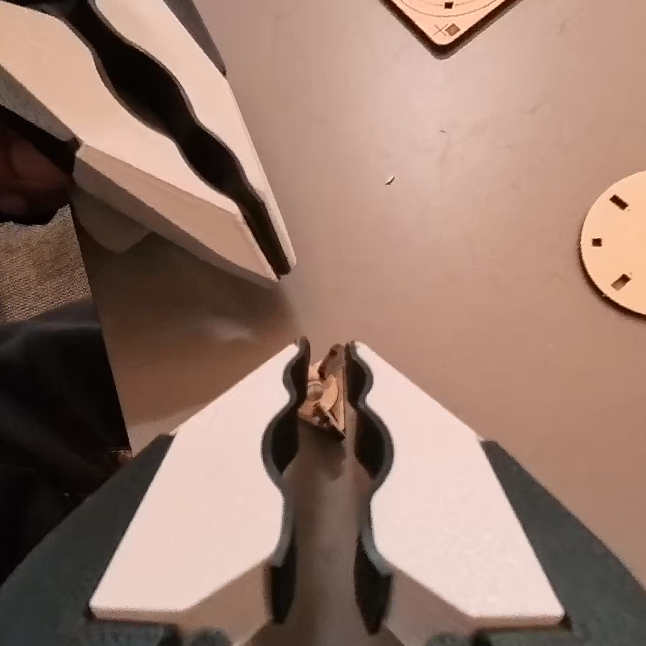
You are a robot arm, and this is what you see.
Q: distance camera the surface at (561,161)
[A] 18 centimeters
[B] 43 centimeters
[C] 28 centimeters
[D] 12 centimeters
A: A
Q: checking depth order, the surface at (133,18) or the surface at (184,545) nearer the camera?
[A] the surface at (184,545)
[B] the surface at (133,18)
A: A
Q: Compare the surface at (94,255) with the surface at (100,190): which one is closer to the camera?
[A] the surface at (94,255)
[B] the surface at (100,190)
A: B
Q: What is the Euclidean distance between the surface at (561,161) and the surface at (100,190)?
[A] 135 centimeters
[B] 16 centimeters
[C] 66 centimeters
[D] 32 centimeters
A: B
Q: What is the distance between the camera and the surface at (399,331)?
[A] 18 centimeters
[B] 26 centimeters
A: A
Q: What distance separates the surface at (401,133) from the camera?
[A] 9 centimeters
[B] 20 centimeters
[C] 14 centimeters
A: B
